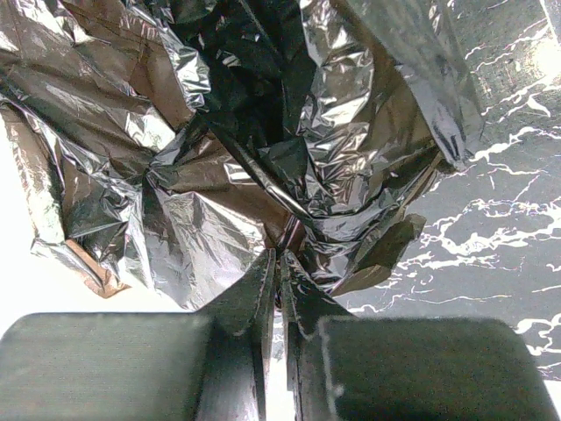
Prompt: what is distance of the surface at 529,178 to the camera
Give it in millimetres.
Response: Roughly 327 millimetres

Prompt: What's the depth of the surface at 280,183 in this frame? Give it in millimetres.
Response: Roughly 124 millimetres

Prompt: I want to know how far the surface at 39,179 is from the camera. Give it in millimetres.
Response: Roughly 202 millimetres

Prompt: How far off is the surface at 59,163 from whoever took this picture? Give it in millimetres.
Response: Roughly 204 millimetres

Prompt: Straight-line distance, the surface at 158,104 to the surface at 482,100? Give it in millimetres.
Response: Roughly 287 millimetres

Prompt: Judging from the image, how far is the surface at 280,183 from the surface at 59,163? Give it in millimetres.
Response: Roughly 157 millimetres

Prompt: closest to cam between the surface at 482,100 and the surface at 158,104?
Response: The surface at 158,104

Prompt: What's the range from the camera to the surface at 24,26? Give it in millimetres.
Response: Roughly 173 millimetres

